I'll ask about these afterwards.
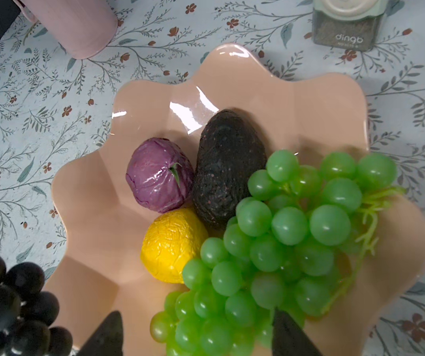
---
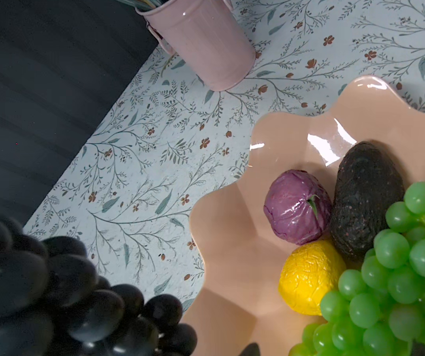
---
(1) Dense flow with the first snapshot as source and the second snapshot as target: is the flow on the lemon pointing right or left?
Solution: right
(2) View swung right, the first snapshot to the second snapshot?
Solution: no
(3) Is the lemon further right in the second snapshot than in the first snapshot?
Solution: yes
